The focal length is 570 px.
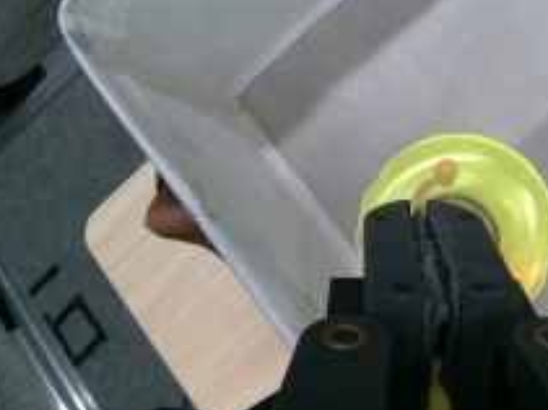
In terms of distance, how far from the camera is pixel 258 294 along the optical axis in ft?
0.828

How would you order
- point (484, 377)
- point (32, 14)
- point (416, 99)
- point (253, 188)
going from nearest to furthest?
point (484, 377) < point (253, 188) < point (416, 99) < point (32, 14)

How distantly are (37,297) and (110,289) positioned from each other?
18.9cm

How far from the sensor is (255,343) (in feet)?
1.522

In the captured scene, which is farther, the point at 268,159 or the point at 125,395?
the point at 125,395

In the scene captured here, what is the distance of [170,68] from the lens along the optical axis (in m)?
0.379

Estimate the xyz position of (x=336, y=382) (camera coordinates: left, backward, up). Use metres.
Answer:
(-0.007, -0.065, -0.021)

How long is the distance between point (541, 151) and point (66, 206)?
114.7 cm

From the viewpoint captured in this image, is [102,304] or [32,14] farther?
[32,14]

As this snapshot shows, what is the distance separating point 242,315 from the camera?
0.469 meters

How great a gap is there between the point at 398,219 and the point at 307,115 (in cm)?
32.7

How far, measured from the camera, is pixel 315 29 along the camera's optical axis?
0.448 m

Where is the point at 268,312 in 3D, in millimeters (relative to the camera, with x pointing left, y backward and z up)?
(2, -250, -47)

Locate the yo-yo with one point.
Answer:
(499, 188)

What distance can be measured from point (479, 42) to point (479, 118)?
2.19 inches

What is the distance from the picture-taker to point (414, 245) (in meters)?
0.108

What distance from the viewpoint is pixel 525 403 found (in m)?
0.064

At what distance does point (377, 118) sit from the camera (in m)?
0.426
